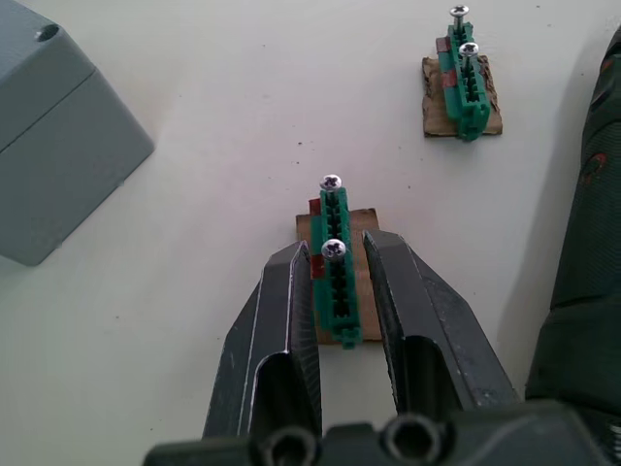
camera depth of the green screw block at (334, 272) (inches):
4
depth of point (40, 108) (inches):
4
camera proximity point (565, 170) vs point (582, 390):
point (582, 390)
